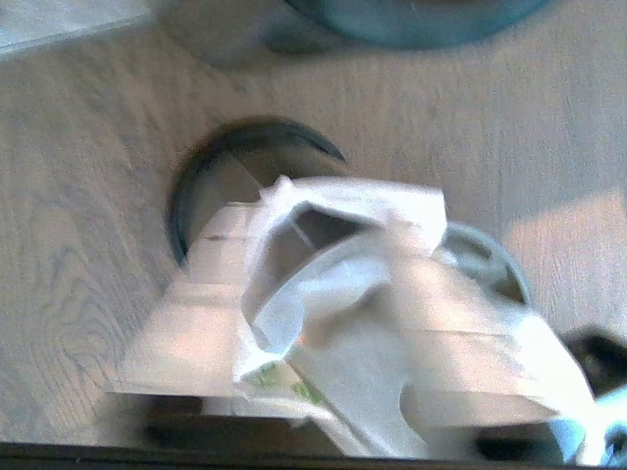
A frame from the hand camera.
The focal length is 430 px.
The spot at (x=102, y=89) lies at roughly 418 mm from the camera.
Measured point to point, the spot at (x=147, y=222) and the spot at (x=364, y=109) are 296 mm apart.
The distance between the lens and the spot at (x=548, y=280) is 751 mm.
